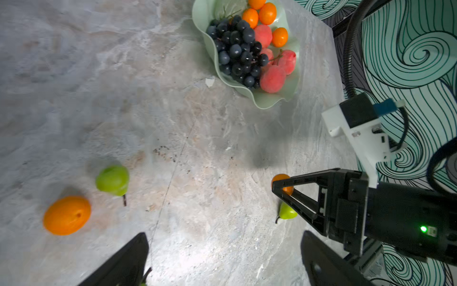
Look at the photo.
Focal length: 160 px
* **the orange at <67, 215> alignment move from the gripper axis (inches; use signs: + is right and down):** (-5, 1)
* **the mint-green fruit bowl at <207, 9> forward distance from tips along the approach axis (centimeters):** 24
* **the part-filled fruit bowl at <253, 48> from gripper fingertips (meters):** 0.26
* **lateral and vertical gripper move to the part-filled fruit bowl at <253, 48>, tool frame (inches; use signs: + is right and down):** (2, -4)
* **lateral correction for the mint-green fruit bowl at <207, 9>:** left
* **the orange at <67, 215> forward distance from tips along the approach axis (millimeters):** 42
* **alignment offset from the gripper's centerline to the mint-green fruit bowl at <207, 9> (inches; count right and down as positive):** (-1, -6)
